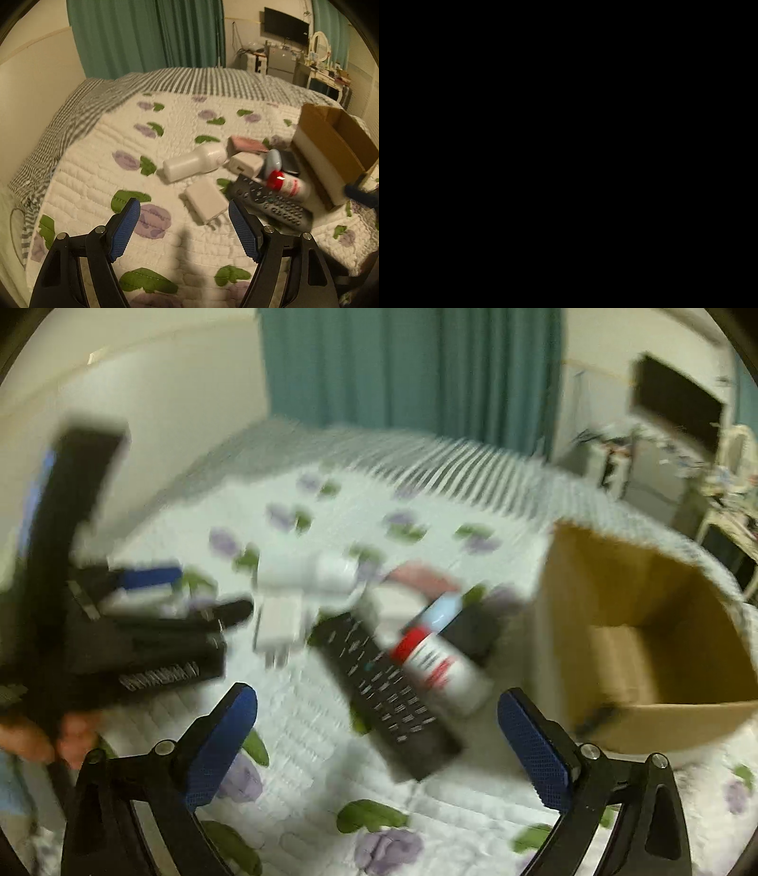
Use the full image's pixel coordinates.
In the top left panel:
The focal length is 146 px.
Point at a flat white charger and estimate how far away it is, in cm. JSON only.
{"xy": [205, 201], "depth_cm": 17.8}
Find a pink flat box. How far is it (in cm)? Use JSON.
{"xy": [246, 145], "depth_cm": 25.6}
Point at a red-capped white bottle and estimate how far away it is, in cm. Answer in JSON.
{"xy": [289, 186], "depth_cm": 17.4}
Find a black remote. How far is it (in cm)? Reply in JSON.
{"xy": [270, 201], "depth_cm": 16.9}
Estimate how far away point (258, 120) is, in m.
0.329
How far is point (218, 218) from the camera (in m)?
0.180
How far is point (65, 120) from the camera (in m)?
0.479
